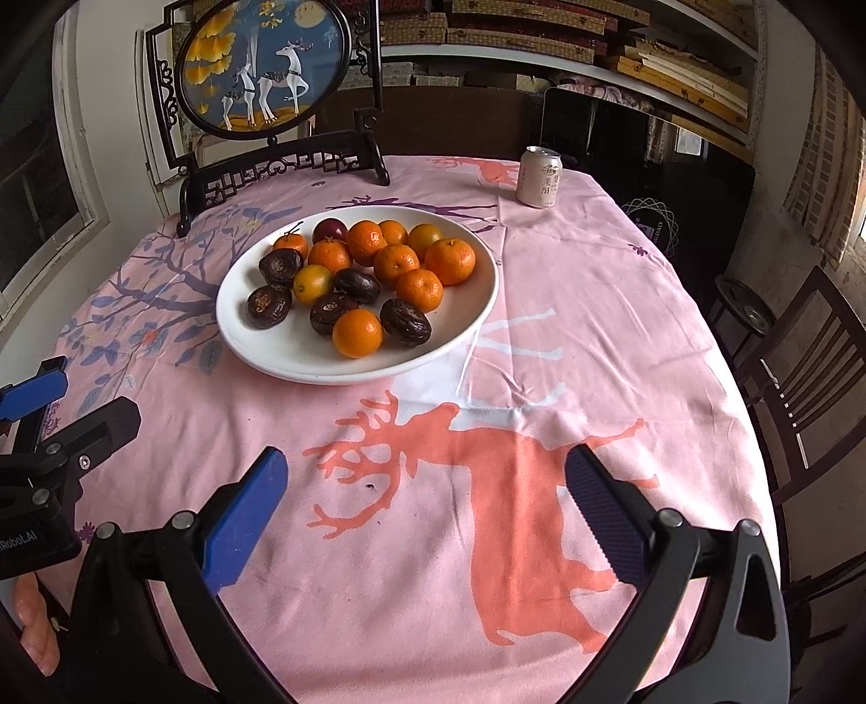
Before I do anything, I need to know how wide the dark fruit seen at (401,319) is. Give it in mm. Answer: Approximately 27mm
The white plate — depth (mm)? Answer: Approximately 251mm
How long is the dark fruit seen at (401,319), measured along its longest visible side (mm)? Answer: Approximately 42mm
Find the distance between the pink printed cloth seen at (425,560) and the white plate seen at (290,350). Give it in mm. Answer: Approximately 185mm
